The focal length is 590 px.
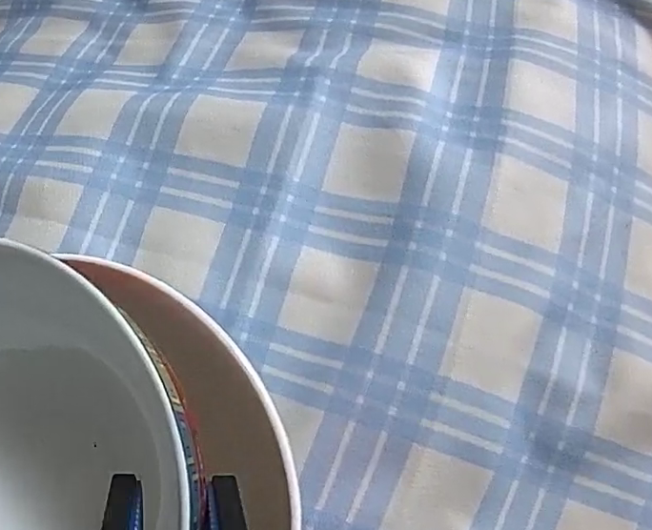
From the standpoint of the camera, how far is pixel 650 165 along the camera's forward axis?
203 millimetres

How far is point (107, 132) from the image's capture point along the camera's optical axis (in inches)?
8.80

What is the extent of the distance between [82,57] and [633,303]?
0.837 ft

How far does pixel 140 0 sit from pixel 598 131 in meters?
0.22

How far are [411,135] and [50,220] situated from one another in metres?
0.14

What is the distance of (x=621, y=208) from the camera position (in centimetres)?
19.6

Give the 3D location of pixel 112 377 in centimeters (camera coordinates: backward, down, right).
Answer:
(-13.5, 2.7, -5.2)

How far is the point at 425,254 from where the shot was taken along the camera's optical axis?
19.0 centimetres

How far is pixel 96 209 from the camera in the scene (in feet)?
0.69

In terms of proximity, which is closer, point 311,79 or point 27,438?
point 27,438

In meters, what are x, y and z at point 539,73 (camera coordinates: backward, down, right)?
(-0.218, -0.077, 0.089)

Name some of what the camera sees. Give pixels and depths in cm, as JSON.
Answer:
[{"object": "bowl", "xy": [2, 434], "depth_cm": 13.8}]

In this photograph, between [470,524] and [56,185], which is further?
[56,185]

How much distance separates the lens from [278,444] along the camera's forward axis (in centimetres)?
12.7

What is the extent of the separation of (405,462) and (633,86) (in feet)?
0.58

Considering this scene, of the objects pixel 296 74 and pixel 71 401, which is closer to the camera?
pixel 71 401

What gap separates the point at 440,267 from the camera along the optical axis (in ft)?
0.62

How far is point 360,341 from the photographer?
183 millimetres
